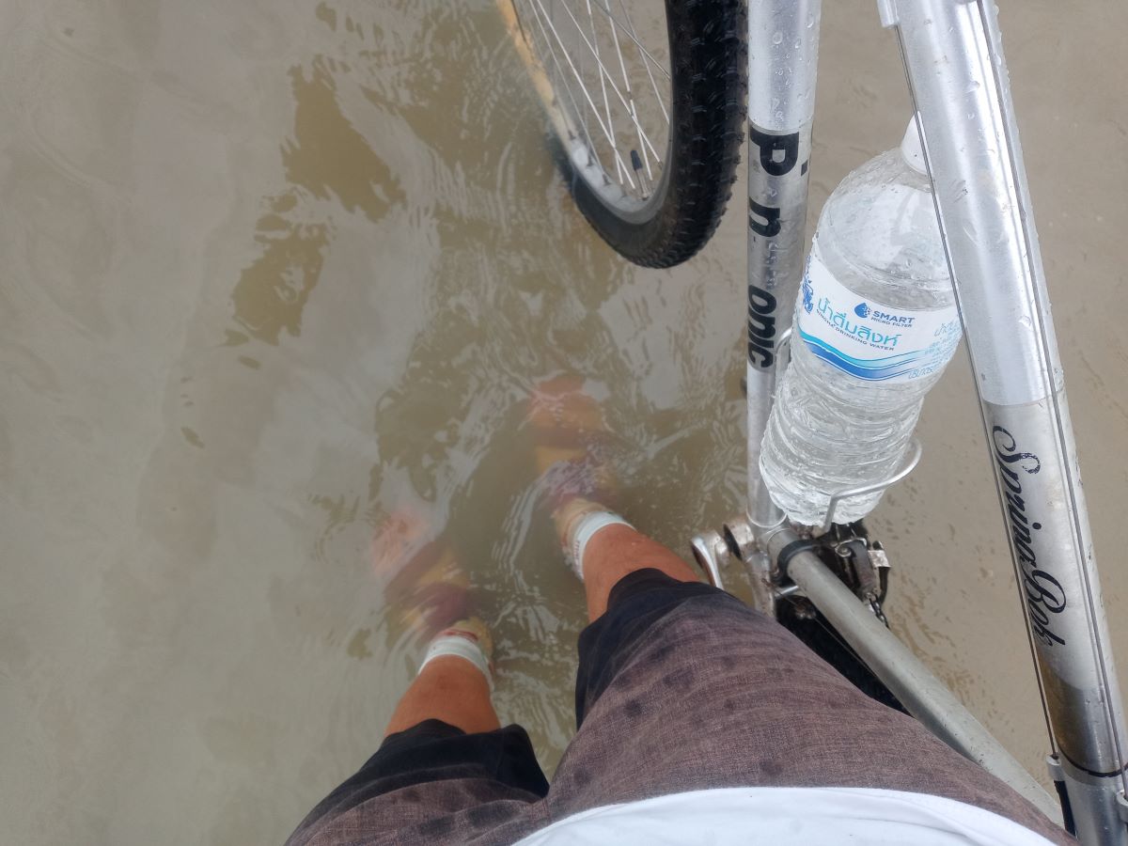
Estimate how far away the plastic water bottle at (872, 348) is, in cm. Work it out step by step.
Edges: (910, 119), (809, 527)
Actual span ≈ 30.9 cm
Span in the image = √((910 − 809)² + (527 − 119)²) = 420 px
Focal length ≈ 710 px
Depth = focal length × actual span ÷ span in the image = 710 × 30.9 ÷ 420 = 52.2 cm
